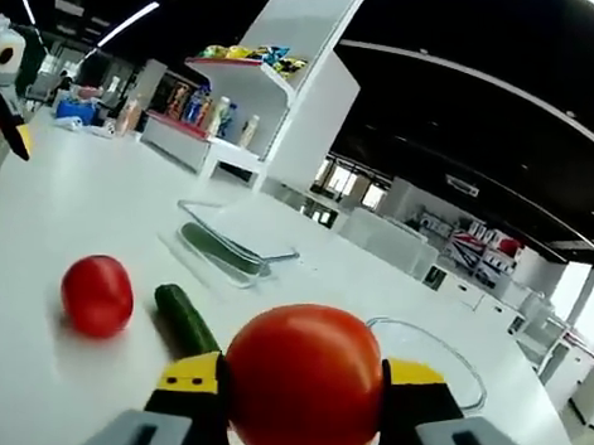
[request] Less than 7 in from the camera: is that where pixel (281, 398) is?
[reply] yes
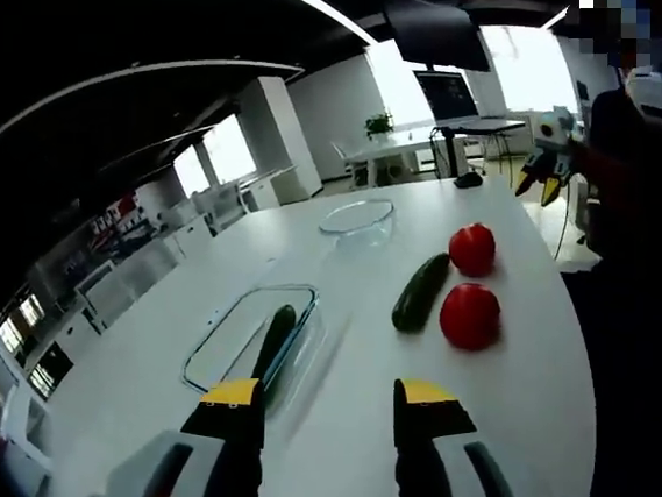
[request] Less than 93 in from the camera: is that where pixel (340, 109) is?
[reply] no
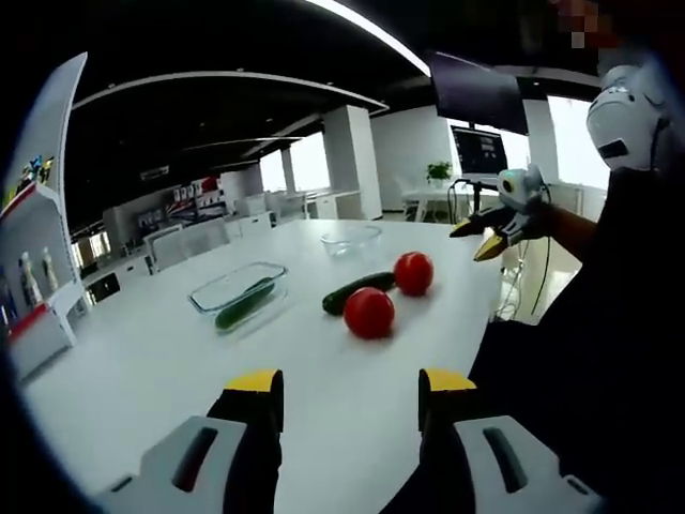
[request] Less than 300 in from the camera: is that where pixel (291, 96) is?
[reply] yes
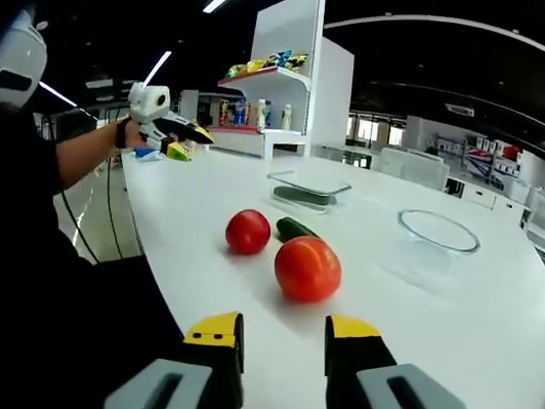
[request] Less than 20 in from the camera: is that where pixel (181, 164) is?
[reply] no
